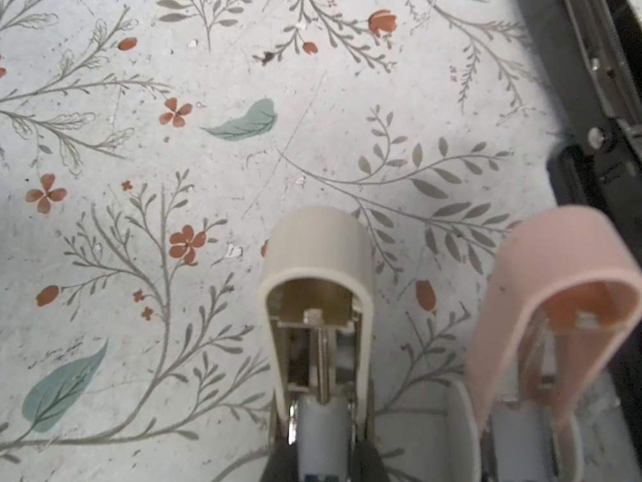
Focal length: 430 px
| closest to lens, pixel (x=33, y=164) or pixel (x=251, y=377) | Pixel (x=251, y=377). |
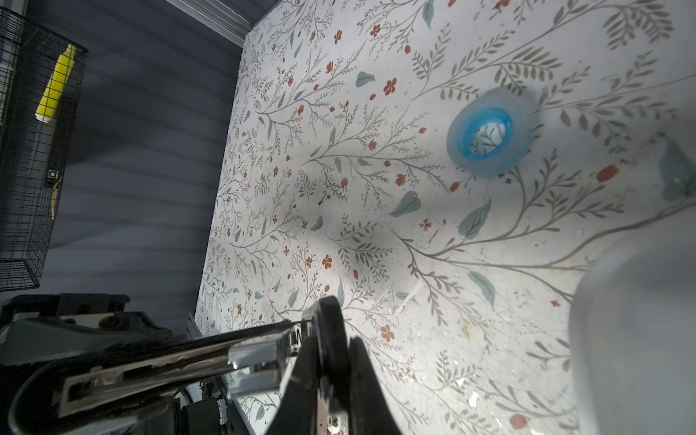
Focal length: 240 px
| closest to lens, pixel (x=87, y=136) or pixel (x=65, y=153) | Pixel (x=65, y=153). |
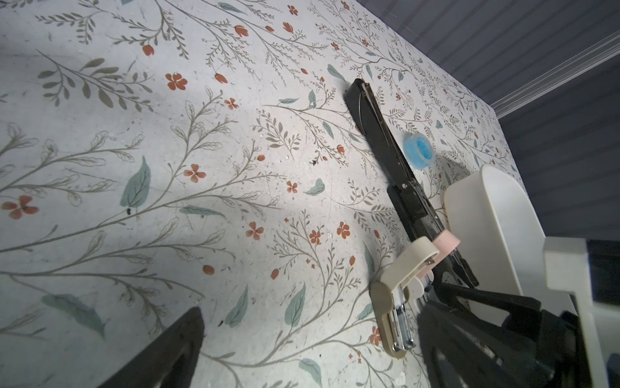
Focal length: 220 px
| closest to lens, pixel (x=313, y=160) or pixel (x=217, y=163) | Pixel (x=217, y=163). |
